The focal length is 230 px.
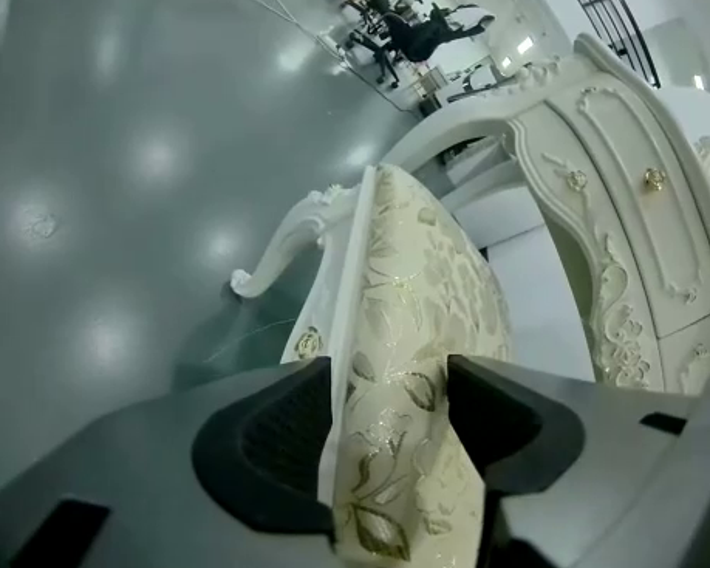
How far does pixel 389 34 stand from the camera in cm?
127.4

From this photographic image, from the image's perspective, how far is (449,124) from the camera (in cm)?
33.2

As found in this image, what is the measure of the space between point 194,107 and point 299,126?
1.217 feet

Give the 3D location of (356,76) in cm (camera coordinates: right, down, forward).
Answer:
(-4.0, -140.7, 123.9)

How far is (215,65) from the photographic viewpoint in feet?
1.689

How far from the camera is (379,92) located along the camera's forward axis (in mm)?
1435

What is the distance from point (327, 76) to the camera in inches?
37.87

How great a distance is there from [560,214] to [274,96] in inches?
36.63

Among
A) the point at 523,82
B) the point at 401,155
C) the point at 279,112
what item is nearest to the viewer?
the point at 523,82

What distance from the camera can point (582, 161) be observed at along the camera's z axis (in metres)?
0.196

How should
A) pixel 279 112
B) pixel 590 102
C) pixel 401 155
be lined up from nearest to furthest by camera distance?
pixel 590 102 → pixel 401 155 → pixel 279 112

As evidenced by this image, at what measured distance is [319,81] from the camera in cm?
90.4

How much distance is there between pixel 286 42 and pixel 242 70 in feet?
1.635

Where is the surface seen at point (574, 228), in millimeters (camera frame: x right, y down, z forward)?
(295, -66, 227)

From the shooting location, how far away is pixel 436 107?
2104 mm

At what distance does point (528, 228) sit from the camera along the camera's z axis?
142.0cm

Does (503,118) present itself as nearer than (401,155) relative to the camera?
Yes

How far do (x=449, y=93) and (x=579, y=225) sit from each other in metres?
2.825

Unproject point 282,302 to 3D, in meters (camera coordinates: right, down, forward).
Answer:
(-0.169, 0.045, 0.550)

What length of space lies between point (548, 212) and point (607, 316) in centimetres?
16.9

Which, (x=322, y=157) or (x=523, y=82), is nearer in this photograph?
(x=523, y=82)

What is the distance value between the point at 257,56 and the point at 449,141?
891 millimetres

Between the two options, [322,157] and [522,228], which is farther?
[522,228]
